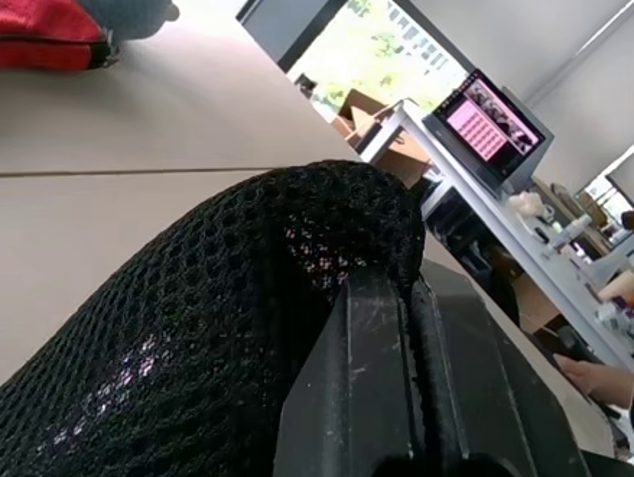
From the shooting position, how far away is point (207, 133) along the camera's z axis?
1.278 ft

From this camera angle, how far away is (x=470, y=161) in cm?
111.4

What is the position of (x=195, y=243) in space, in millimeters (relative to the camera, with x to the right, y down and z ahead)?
(-22, 1, 104)

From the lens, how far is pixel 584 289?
1.171 metres

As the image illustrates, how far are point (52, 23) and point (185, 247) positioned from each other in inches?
9.67

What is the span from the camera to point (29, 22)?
0.282m

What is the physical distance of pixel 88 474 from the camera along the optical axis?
0.086 m

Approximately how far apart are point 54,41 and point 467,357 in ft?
0.944

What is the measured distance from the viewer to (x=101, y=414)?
0.303 feet

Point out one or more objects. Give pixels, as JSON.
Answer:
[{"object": "mesh", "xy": [175, 373]}]

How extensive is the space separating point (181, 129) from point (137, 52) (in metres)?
0.076

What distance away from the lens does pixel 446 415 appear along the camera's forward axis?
6.1 cm

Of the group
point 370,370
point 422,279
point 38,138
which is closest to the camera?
point 370,370

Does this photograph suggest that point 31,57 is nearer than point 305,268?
No

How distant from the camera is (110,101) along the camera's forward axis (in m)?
0.328

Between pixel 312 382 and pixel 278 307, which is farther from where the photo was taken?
pixel 278 307

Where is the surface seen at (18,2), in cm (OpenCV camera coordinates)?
(-14.5, -11.5, 28.5)

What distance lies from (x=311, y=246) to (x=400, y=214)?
0.65 inches
